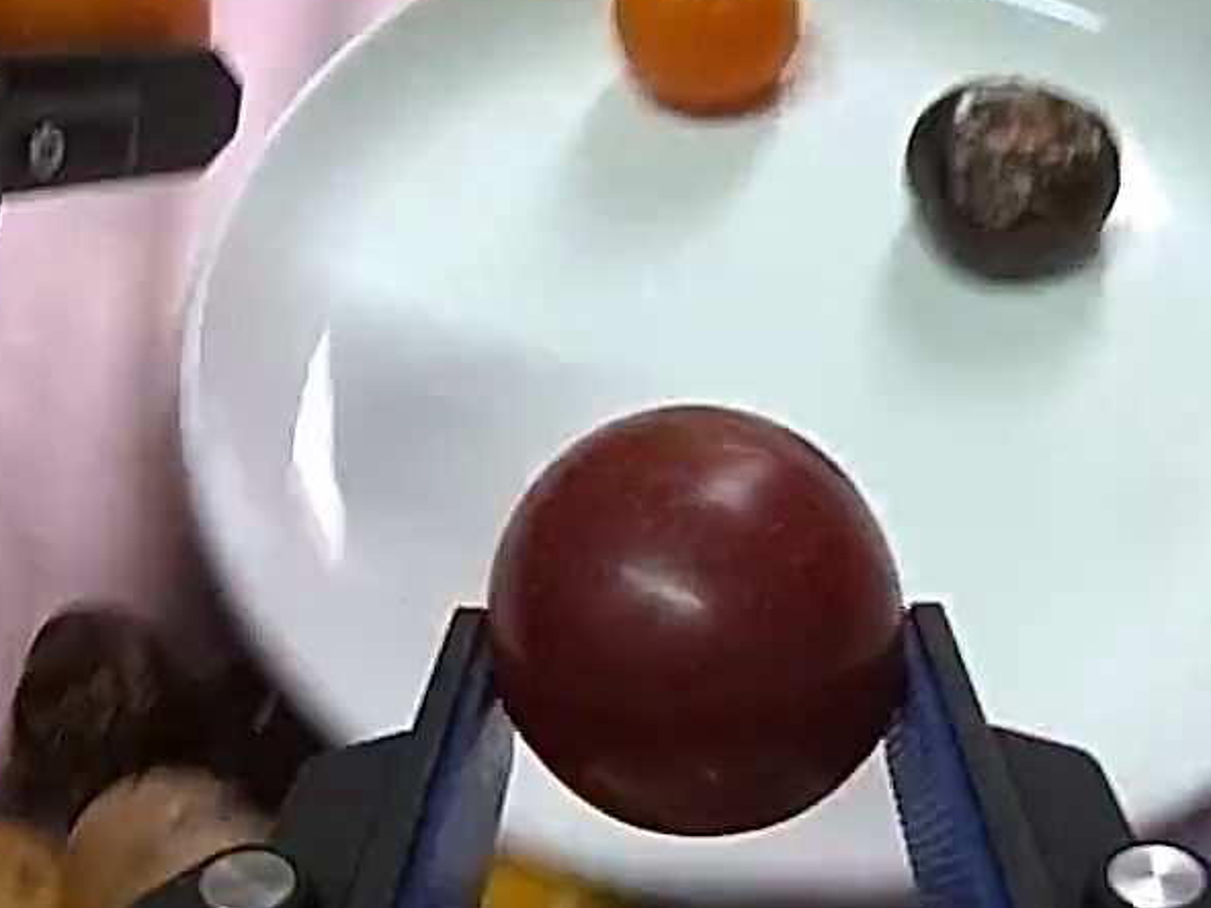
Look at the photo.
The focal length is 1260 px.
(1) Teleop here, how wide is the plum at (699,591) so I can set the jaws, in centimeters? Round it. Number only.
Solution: 4
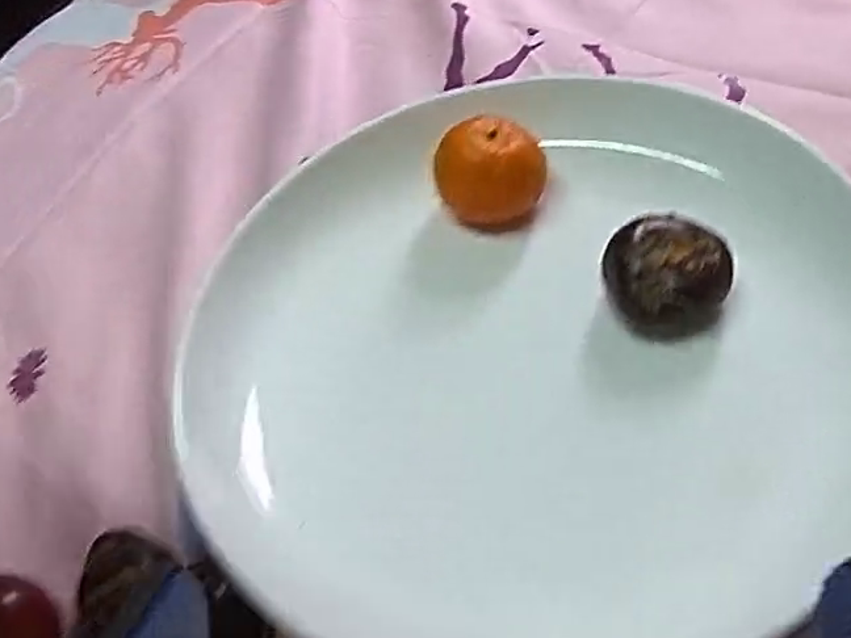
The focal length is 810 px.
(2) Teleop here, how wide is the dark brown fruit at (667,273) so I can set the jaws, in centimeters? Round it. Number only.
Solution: 4
